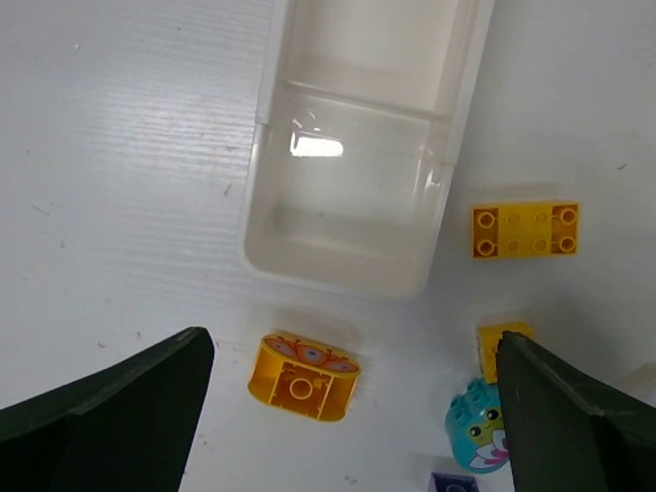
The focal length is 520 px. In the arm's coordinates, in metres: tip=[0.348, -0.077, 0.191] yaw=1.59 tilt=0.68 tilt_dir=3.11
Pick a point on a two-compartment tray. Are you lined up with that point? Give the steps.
Two-compartment tray: at (275, 245)
Going straight down, the gripper lands at: (348, 258)
Error right in the picture: about -0.042 m
Error up in the picture: about 0.008 m
Picture right, in the arm's axes = (cos(yaw), sin(yaw)) = (cos(1.59), sin(1.59)) = (-0.019, 1.000)
Picture up, in the arm's axes = (-sin(yaw), cos(yaw)) = (-1.000, -0.019)
Move = error right * picture right + error up * picture up = -0.042 * (-0.019, 1.000) + 0.008 * (-1.000, -0.019) = (-0.007, -0.042) m
New position = tip + move = (0.348, -0.077) + (-0.007, -0.042) = (0.341, -0.119) m
Length of the move = sqrt((-0.007)^2 + (-0.042)^2) = 0.043 m
Lined up (within 0.02 m)? 0.043 >= 0.02, so no
